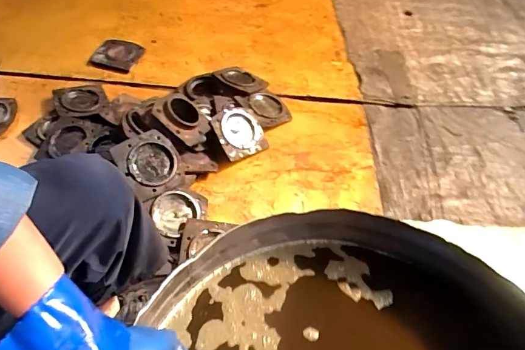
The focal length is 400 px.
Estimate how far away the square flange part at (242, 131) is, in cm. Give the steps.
Endpoints: (226, 109), (249, 157)
True size ≈ 17.0 cm
Size in the image = sqrt((249 - 226)^2 + (157 - 109)^2) = 53 px
Depth = focal length * true size / size in the image = 400 * 17.0 / 53 = 128.3 cm
